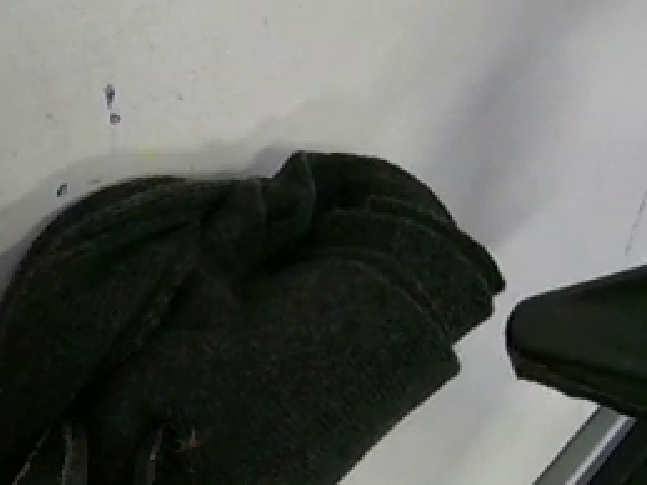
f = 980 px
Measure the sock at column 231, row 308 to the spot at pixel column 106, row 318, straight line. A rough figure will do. About 2 cm, straight-line.
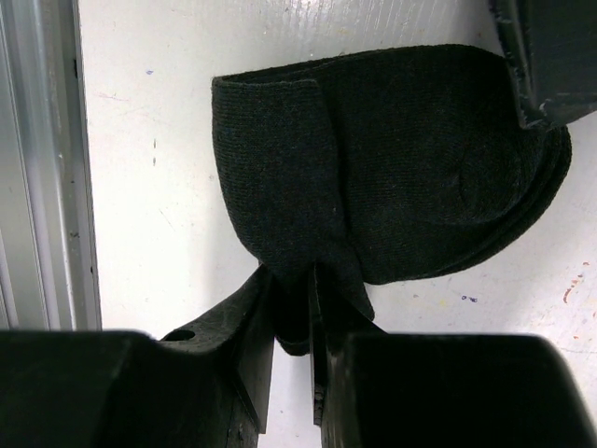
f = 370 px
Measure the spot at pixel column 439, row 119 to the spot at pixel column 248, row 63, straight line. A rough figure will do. About 7 cm, straight-line.
